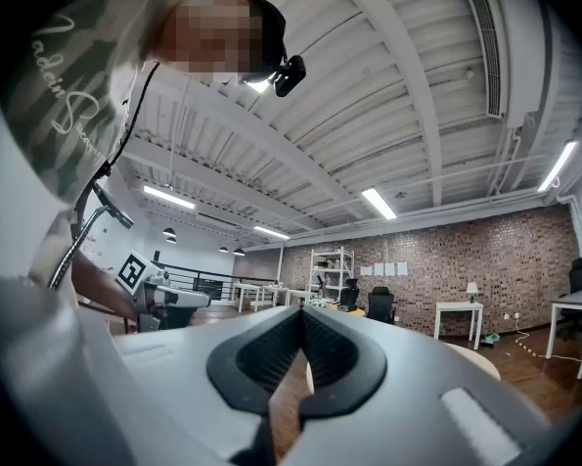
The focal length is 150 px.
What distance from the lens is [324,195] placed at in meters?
3.18

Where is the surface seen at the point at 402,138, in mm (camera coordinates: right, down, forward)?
(1440, -1257, 1427)

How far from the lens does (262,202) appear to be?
3372mm

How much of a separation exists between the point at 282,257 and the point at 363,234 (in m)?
3.31

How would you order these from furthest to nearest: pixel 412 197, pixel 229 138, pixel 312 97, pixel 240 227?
pixel 240 227 → pixel 412 197 → pixel 229 138 → pixel 312 97

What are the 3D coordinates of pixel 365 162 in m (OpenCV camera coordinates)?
(1.141, -1.113, 1.995)

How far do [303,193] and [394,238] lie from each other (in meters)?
2.40

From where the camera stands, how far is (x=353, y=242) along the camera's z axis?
3.83 m

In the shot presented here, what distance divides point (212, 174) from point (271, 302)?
14.439ft

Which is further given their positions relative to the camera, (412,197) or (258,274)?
(258,274)

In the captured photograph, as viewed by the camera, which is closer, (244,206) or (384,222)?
(384,222)

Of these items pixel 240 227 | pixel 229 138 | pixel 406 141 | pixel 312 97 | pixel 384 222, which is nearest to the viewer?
pixel 312 97

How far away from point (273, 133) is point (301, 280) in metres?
4.34

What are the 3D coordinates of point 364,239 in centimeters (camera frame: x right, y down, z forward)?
(193.3, 16.8, 360.7)

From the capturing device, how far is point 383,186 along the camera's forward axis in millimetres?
2471

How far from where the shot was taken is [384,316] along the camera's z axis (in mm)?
2195

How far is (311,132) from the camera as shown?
66.75 inches

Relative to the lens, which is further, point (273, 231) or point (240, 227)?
point (240, 227)

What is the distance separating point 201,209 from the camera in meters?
4.18

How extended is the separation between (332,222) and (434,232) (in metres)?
2.89

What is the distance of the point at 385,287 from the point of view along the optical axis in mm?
2448

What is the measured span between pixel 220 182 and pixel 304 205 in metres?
2.05

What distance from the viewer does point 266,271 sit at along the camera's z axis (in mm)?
5802
